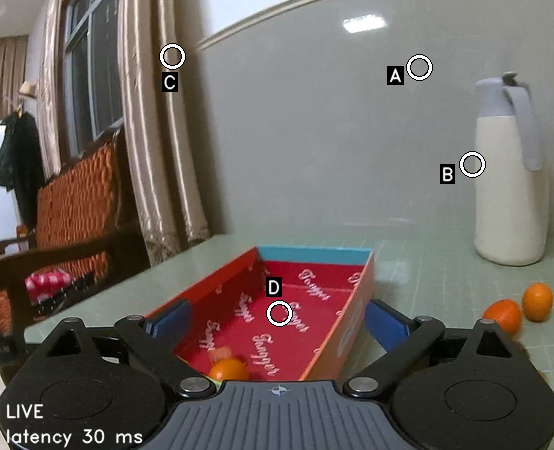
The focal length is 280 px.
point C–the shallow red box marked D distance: 682 mm.
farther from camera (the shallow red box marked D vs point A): Point A.
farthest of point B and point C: Point C.
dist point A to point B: 200 mm.
